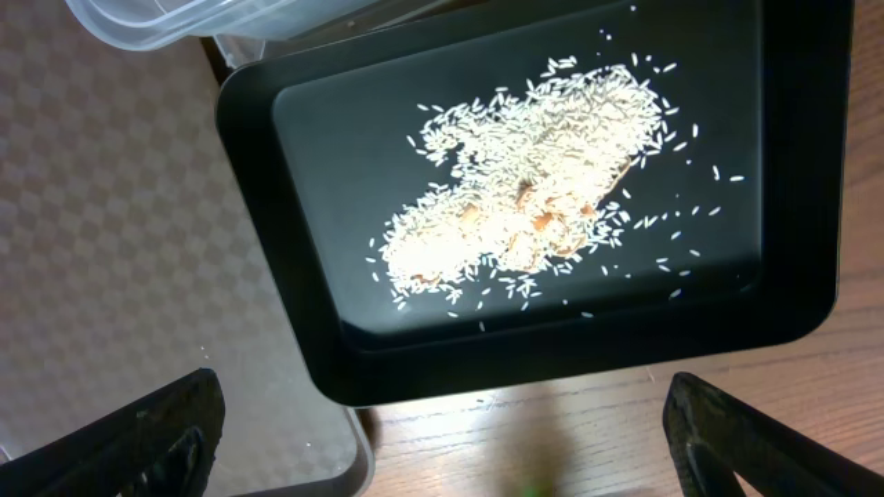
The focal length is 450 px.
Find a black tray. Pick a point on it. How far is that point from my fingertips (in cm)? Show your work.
Where the fingertips would meet: at (437, 411), depth ≈ 9.5 cm
Black tray: at (321, 115), depth ≈ 23.9 cm
Forward = object depth − fingertip depth = 23.9 − 9.5 = 14.4 cm
Right of the fingertips ≈ -6.2 cm
Down from the fingertips ≈ -10.5 cm
Total distance = √(forward² + right² + down²) = √(14.4² + (-6.2)² + (-10.5)²) = 18.9 cm
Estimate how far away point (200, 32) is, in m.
0.147
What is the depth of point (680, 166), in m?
0.234
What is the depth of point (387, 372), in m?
0.275
